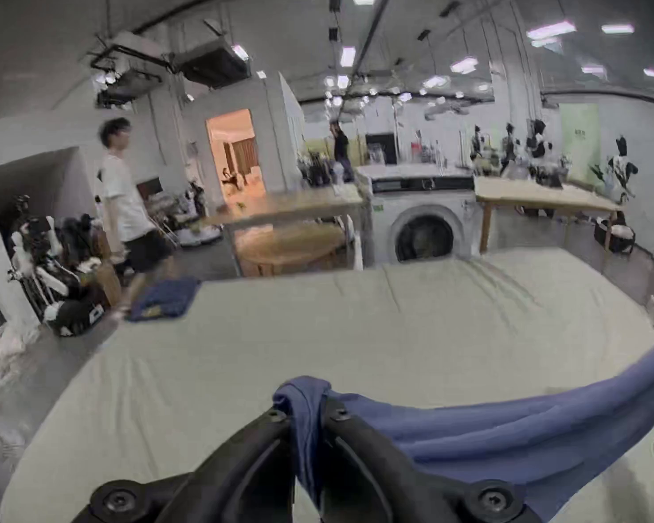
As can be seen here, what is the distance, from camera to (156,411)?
0.39 metres

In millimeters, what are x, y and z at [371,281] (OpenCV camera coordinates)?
(150, 66, 843)

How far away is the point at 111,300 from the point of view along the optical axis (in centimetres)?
206.7

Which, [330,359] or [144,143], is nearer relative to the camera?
[330,359]

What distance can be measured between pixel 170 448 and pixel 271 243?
1.51m

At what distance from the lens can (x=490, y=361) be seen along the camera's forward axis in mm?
458

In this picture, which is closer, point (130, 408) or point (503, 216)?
point (130, 408)

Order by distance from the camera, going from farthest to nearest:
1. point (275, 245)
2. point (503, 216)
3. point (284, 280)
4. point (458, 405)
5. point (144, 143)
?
point (144, 143) > point (503, 216) > point (275, 245) > point (284, 280) > point (458, 405)

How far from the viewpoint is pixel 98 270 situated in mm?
1977

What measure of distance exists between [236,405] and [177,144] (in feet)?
19.71

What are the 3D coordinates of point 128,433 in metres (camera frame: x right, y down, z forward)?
(-0.406, 0.350, 0.325)

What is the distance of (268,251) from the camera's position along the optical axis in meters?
1.60

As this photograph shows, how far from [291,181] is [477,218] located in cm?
518.7

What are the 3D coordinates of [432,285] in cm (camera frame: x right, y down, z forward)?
(33.9, 7.0, 77.0)

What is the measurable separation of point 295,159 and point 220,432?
601.5cm

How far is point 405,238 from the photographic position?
1.31 m

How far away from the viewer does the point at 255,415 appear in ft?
1.31

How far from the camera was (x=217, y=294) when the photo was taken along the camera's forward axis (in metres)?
0.87

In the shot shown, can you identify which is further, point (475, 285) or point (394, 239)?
point (394, 239)

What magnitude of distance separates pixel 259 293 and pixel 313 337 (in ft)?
1.06

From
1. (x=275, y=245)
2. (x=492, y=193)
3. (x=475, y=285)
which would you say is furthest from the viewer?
(x=275, y=245)

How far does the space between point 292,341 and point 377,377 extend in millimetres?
233

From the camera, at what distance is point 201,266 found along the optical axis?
2718 millimetres
